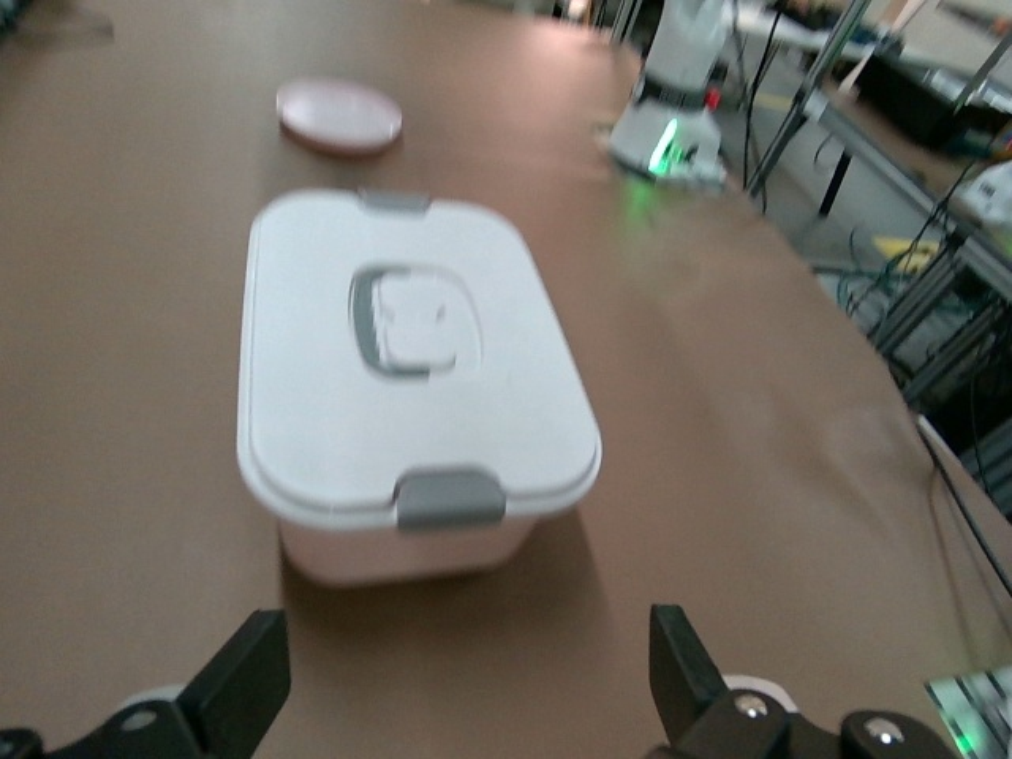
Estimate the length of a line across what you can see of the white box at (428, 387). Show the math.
True size ≈ 23.7 cm
Edge pixels: (239, 387), (582, 387)
Size in pixels = 582 − 239 = 343 px
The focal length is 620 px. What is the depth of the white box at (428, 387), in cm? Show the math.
Depth = focal length × true size ÷ size in pixels = 620 × 23.7 ÷ 343 = 42.8 cm
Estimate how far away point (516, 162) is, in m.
1.012
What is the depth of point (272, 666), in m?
0.141
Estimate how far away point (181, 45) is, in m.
1.007
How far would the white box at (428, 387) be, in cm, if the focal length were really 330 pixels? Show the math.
Depth = focal length × true size ÷ size in pixels = 330 × 23.7 ÷ 343 = 22.8 cm
